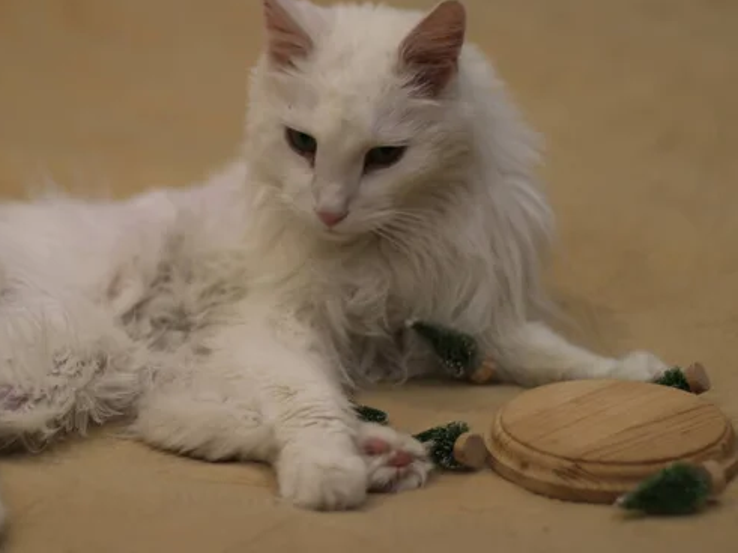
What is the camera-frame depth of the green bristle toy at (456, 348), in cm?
110.1
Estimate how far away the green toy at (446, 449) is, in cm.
100.1
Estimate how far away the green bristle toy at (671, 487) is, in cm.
92.9
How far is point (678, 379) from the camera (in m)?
1.052
